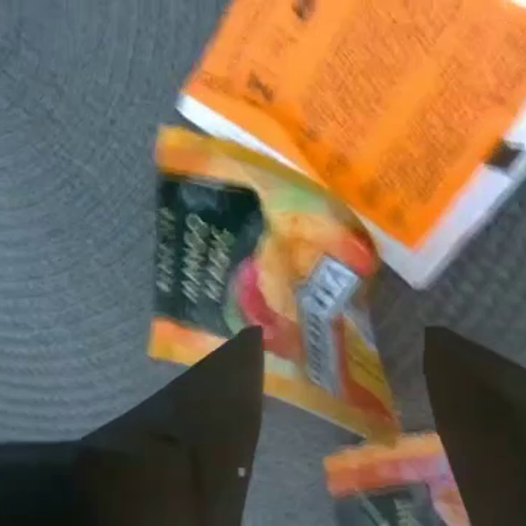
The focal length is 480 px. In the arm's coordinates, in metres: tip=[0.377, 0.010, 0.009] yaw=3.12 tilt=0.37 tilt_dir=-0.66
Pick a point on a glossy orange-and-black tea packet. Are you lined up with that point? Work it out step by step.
Glossy orange-and-black tea packet: pixel (257, 298)
Going straight down, the gripper lands at: (349, 346)
Error right in the image ≈ -0.025 m
Error up in the image ≈ 0.007 m
Image right, in the arm's axes = (cos(yaw), sin(yaw)) = (cos(3.12), sin(3.12)) = (-1.000, 0.022)
Image up, in the arm's axes = (-sin(yaw), cos(yaw)) = (-0.022, -1.000)
Move = error right × image right + error up × image up = -0.025 × (-1.000, 0.022) + 0.007 × (-0.022, -1.000) = (0.025, -0.008) m
Target = tip + move = (0.377, 0.010) + (0.025, -0.008) = (0.402, 0.002) m
Distance to move = √(0.025² + (-0.008)²) = 0.026 m
Lined up (within 0.02 m)? 0.026 ≥ 0.02, so no
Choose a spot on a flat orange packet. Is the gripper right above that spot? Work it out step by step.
Flat orange packet: pixel (403, 103)
Going straight down, the gripper lands at: (349, 346)
Error right in the image ≈ 0.009 m
Error up in the image ≈ 0.055 m
Image right, in the arm's axes = (cos(yaw), sin(yaw)) = (cos(3.12), sin(3.12)) = (-1.000, 0.022)
Image up, in the arm's axes = (-sin(yaw), cos(yaw)) = (-0.022, -1.000)
Move = error right × image right + error up × image up = 0.009 × (-1.000, 0.022) + 0.055 × (-0.022, -1.000) = (-0.010, -0.055) m
Target = tip + move = (0.377, 0.010) + (-0.010, -0.055) = (0.367, -0.045) m
Distance to move = √((-0.010)² + (-0.055)²) = 0.056 m
Lined up (within 0.02 m)? 0.056 ≥ 0.02, so no
